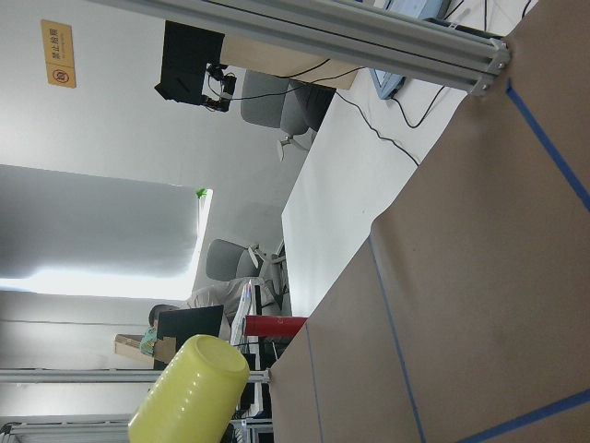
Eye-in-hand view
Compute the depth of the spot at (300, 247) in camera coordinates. about 62.5 inches
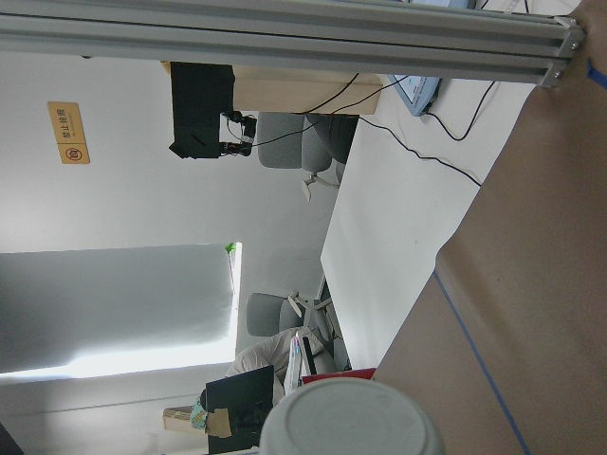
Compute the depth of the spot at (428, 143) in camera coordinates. about 37.9 inches
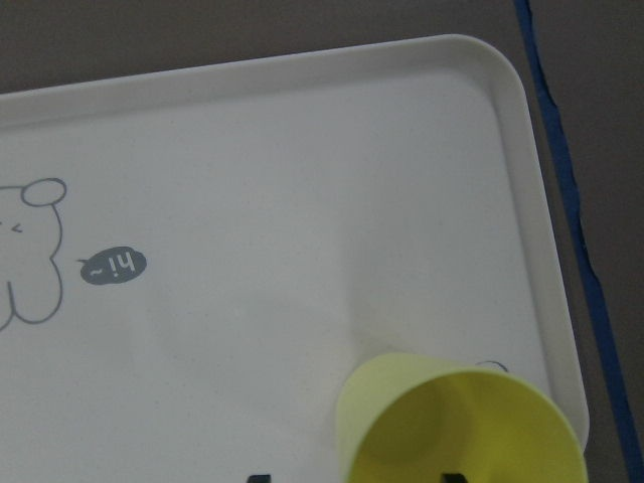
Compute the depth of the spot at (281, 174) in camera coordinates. about 8.7 inches
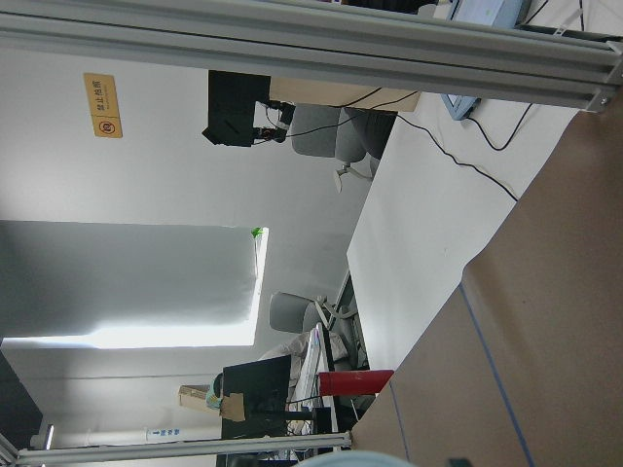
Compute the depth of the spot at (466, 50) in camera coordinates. about 16.3 inches
